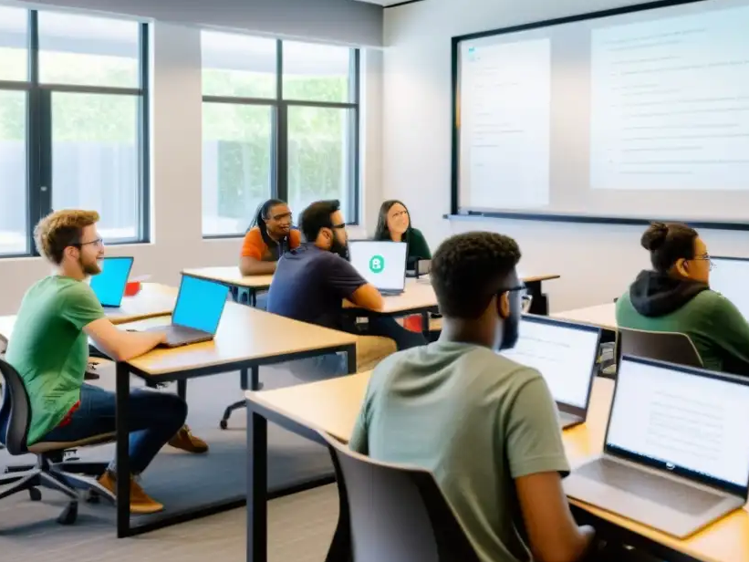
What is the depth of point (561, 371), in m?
2.213
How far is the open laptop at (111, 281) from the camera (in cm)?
423.0
